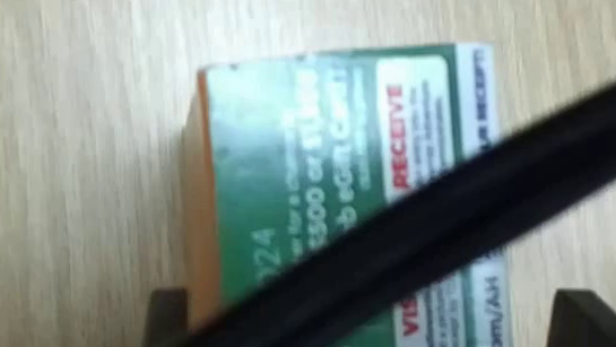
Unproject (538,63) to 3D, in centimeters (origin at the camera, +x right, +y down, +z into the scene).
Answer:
(7.1, -3.4, 27.3)

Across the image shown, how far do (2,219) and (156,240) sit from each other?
0.05 metres

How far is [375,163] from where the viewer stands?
155 mm

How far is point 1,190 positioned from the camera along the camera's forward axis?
0.805 feet

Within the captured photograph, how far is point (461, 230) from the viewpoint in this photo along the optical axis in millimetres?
79

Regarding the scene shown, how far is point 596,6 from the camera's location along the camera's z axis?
277 millimetres

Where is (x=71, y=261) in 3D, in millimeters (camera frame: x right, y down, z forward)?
(-73, 27, 248)

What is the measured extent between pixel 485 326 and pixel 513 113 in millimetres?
130

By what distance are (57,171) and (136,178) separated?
0.02m

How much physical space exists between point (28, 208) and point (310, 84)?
13.0 centimetres

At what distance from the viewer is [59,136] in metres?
0.25

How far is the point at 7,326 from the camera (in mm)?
244

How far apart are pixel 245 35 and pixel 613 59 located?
0.380 ft

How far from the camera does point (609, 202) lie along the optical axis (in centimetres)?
27.4

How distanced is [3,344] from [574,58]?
0.20 metres

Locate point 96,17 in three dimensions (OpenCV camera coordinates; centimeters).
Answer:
(-6.5, -4.8, 25.2)

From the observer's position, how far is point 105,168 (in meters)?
0.25

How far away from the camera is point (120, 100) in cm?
25.3
